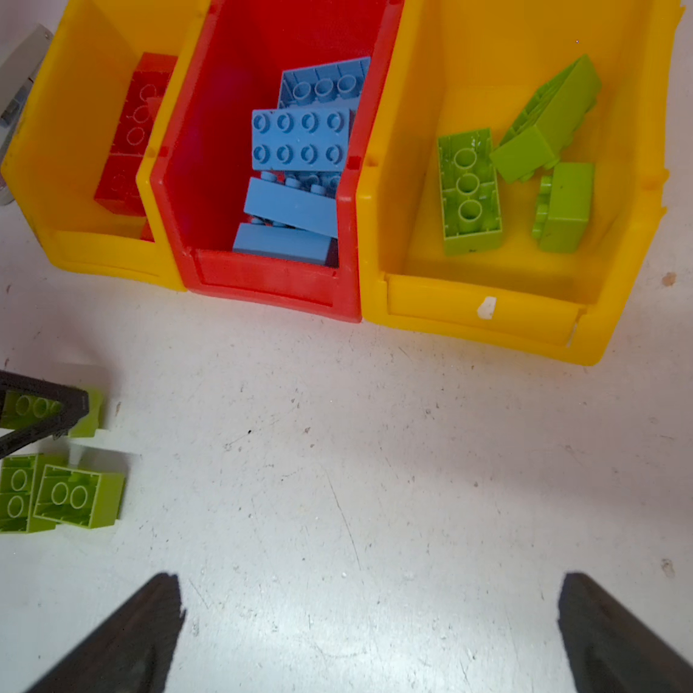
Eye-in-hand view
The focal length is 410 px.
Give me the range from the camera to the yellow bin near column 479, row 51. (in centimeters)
24.3 cm.

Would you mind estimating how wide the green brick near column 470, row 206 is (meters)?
0.032 m.

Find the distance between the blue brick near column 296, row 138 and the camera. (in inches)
9.6 in.

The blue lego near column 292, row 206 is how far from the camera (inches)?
9.2 in.

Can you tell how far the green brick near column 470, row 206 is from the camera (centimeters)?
23.2 cm.

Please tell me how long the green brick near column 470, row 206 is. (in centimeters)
6.9 cm.

